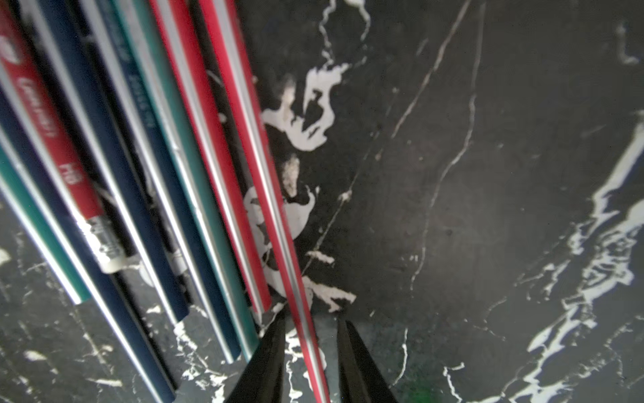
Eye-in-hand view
Prompt: does the point at (x=137, y=240) sit closer to the lens than the point at (x=173, y=379) does
True or false?
Response: true

Prompt: how far away is the point at (x=438, y=277) from the camera in this shot
Use a full sentence.
Response: In this image, the depth of the point at (x=438, y=277) is roughly 91 millimeters.

Prompt: Depth estimate for the point at (x=569, y=183), please. Use a full sentence.
Response: The point at (x=569, y=183) is at a depth of 77 millimeters.

Prompt: How far away does the point at (x=357, y=71) sit from the point where this was shot? Use a full sentence.
Response: In camera coordinates, the point at (x=357, y=71) has a depth of 60 millimeters.

Prompt: What's the camera's distance to the point at (x=158, y=219)? Use a full sentence.
Response: The z-distance from the camera to the point at (x=158, y=219) is 75 millimeters.

Prompt: If I'm looking through this camera, how far away is the point at (x=174, y=146)? Use a full sentence.
Response: From where the picture was taken, the point at (x=174, y=146) is about 60 millimeters away.

Prompt: What's the 3D distance the point at (x=158, y=219) to the point at (x=357, y=71)? Use a full sentence.
Response: The direct distance between the point at (x=158, y=219) and the point at (x=357, y=71) works out to 75 millimeters.

